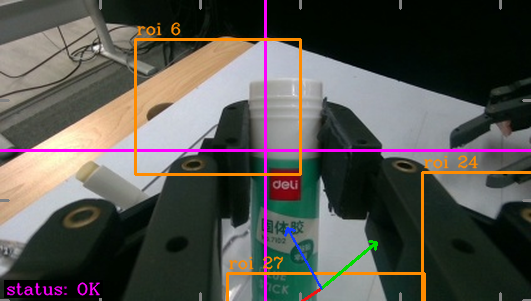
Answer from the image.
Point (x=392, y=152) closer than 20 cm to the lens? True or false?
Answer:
False
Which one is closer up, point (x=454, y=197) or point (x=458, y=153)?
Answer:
Point (x=454, y=197)
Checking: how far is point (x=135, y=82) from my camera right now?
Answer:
About 153.1 cm
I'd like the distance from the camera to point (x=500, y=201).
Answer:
About 28.4 cm
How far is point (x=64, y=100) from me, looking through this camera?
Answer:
About 138.0 cm
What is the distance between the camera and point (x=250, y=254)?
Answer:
About 22.9 cm
